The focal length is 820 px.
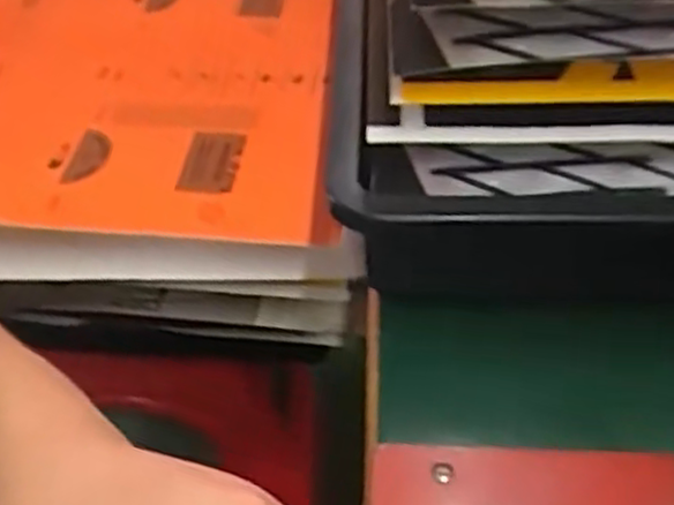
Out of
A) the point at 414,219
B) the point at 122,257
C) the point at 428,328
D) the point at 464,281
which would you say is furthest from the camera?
the point at 122,257

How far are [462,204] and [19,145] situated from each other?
36.6cm

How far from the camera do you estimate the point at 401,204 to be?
14.01 inches

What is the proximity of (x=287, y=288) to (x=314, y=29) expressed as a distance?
0.219m

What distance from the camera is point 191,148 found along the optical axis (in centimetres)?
59.0

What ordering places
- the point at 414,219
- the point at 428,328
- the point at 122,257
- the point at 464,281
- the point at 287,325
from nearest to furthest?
the point at 414,219, the point at 464,281, the point at 428,328, the point at 122,257, the point at 287,325

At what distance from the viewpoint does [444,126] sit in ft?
1.199

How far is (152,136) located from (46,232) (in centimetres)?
11.3

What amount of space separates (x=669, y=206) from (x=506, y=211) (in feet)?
0.222

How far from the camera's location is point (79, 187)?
1.858ft

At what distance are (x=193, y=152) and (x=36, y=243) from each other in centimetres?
12.5

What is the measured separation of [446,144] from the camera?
37.3cm

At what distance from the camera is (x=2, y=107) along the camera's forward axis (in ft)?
2.013

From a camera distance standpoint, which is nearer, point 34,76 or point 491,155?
point 491,155

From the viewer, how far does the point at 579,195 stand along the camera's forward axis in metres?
0.361

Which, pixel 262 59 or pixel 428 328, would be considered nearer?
pixel 428 328

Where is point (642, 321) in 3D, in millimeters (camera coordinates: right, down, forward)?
(147, 33, 400)

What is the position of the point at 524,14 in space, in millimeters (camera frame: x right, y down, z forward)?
(77, -98, 335)

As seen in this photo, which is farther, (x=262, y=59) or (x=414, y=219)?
(x=262, y=59)

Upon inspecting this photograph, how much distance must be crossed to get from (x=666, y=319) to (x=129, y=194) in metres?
0.351

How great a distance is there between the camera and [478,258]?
0.369 meters

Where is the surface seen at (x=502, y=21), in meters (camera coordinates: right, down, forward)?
(0.069, -0.097, 0.340)

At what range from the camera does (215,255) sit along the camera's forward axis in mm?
531
